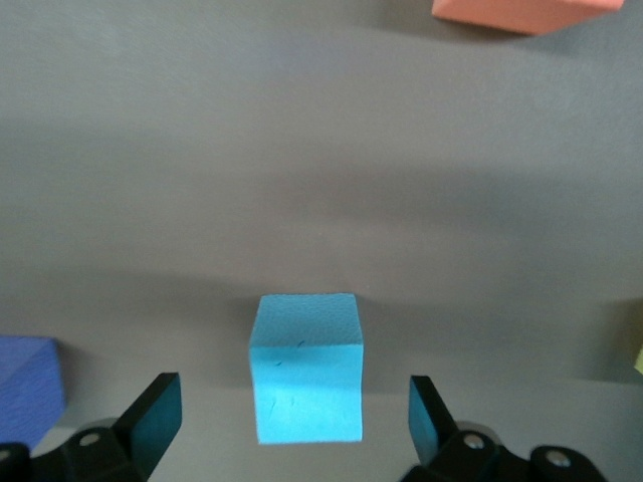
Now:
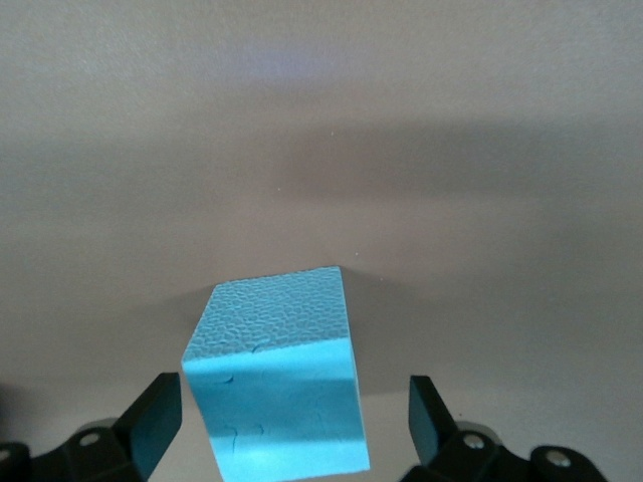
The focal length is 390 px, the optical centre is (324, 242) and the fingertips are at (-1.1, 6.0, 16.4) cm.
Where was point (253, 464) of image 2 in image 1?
[281, 426]
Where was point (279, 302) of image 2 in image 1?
[312, 315]
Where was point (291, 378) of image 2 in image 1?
[319, 368]
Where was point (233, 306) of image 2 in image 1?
[279, 313]
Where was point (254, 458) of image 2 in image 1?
[282, 422]
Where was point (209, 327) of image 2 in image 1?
[265, 326]
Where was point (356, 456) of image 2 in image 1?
[354, 429]
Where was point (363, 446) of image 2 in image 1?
[360, 423]
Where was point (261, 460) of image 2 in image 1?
[287, 424]
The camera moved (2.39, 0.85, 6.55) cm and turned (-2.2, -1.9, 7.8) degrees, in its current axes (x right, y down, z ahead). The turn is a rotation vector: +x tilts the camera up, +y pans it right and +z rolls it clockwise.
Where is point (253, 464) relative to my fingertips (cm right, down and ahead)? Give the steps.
In image 1: (281, 426)
Lens distortion: small
With the camera's turn undone = (281, 426) rotated by (2.2, 1.9, -7.8) degrees = (318, 411)
Shift in x = 318 - 253 = 65 px
Pixels from centre = 318 - 324 = -6 px
Depth = (focal length * move right - pixels from centre * move ahead) / shift = (390 * 2.39 - (-6) * 6.55) / 65 = (932.1 - (-39.3)) / 65 = 971.4 / 65 = 14.9 cm
Right of the camera = (x - centre x) * depth / focal length = (253 - 324) * 14.9 / 390 = -2.7 cm
Down from the camera = (y - centre y) * depth / focal length = (464 - 242) * 14.9 / 390 = 8.5 cm
Offset = (right, down, depth) - fingertips = (-2.7, 8.5, 14.9) - (-1.1, 6.0, 16.4) = (-1.6, 2.5, -1.5) cm
Is that point where the fingertips would close? no
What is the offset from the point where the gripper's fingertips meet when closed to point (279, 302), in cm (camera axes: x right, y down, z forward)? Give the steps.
In image 1: (312, 315)
Lens distortion: small
With the camera's turn undone = (312, 315) rotated by (2.2, 1.9, -7.8) degrees = (334, 300)
Shift in x = 334 - 279 = 55 px
Pixels from centre = 334 - 324 = 10 px
Depth = (focal length * move right - pixels from centre * move ahead) / shift = (390 * 2.39 - 10 * 6.55) / 55 = (932.1 - 65.5) / 55 = 866.6 / 55 = 15.8 cm
Right of the camera = (x - centre x) * depth / focal length = (279 - 324) * 15.8 / 390 = -1.8 cm
Down from the camera = (y - centre y) * depth / focal length = (302 - 242) * 15.8 / 390 = 2.4 cm
Offset = (right, down, depth) - fingertips = (-1.8, 2.4, 15.8) - (-1.1, 6.0, 16.4) = (-0.7, -3.6, -0.6) cm
Is that point where the fingertips would close? no
